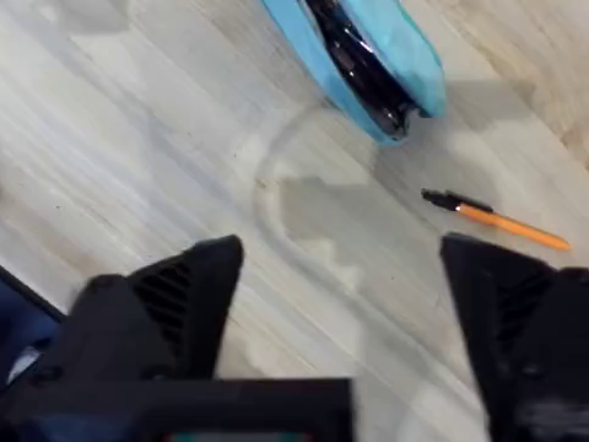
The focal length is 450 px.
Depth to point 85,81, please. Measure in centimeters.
Approximately 40.8 centimetres.
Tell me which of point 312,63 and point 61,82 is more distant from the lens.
Looks like point 61,82.
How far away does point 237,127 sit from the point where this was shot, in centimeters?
About 40.3 centimetres from the camera.
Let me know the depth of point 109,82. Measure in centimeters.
Roughly 40.6 centimetres.
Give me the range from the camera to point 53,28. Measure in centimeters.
Depth: 39.9 centimetres.
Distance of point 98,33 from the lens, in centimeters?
Around 39.5 centimetres.
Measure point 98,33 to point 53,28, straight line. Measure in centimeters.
Approximately 3.9 centimetres.
